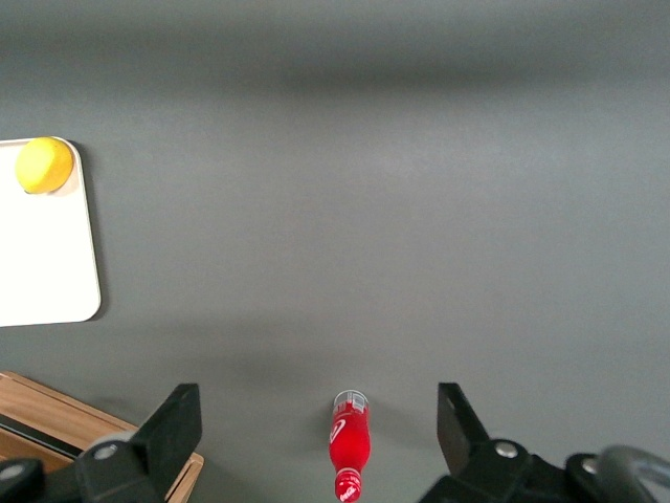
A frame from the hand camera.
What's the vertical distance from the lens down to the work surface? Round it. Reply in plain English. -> It's 0.58 m up.
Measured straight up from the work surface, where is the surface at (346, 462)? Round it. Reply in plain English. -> Its height is 0.14 m.
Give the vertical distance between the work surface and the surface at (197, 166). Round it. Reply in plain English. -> It's 0.00 m up.
